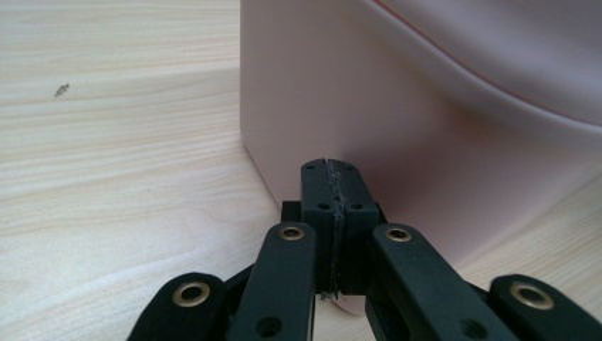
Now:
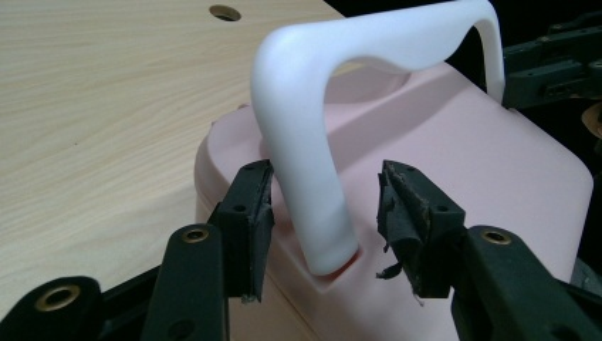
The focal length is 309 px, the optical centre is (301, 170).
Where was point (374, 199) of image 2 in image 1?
out of view
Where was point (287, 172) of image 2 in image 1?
moved
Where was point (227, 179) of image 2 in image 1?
moved
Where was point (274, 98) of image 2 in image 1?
out of view
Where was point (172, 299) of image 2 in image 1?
on the gripper
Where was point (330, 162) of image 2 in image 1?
out of view
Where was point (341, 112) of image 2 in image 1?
out of view
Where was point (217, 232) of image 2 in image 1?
on the gripper
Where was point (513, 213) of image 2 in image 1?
out of view
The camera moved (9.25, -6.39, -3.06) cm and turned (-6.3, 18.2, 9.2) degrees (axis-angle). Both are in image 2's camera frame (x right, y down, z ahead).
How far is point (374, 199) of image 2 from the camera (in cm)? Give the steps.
Match in image 1: out of view, so can't triangulate
Depth ≈ 11.8 cm
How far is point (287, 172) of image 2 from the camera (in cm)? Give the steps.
Match in image 1: it moved, so can't triangulate
Depth ≈ 8.1 cm
